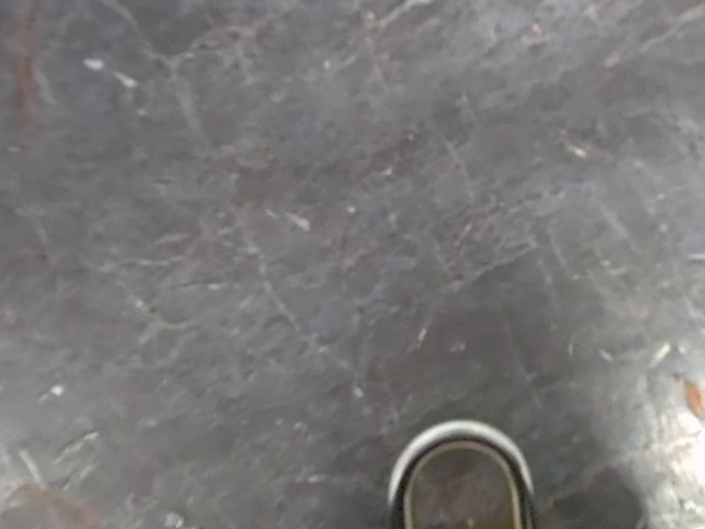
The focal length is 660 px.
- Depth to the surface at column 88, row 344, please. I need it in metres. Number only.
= 0.103
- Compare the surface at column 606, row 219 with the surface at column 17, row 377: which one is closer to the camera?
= surface at column 606, row 219
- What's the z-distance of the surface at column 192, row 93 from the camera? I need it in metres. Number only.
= 0.092
